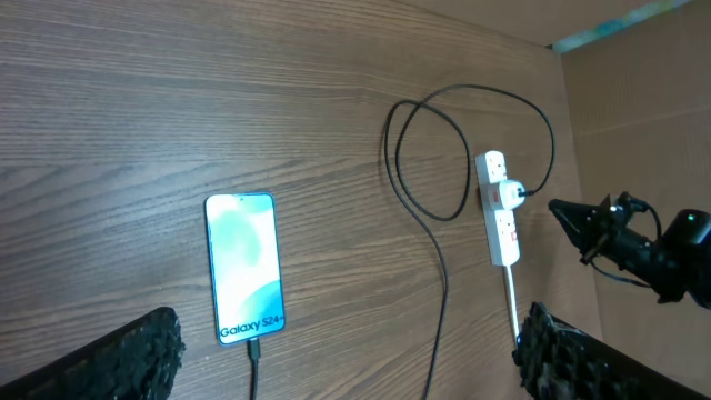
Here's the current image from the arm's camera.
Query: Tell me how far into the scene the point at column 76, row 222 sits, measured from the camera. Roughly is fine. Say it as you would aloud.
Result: Thirty-two centimetres
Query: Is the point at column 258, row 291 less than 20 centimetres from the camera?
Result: Nope
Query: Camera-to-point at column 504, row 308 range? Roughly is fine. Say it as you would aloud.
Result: Sixty-seven centimetres
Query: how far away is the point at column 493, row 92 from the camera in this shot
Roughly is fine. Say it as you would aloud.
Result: Seventy-two centimetres
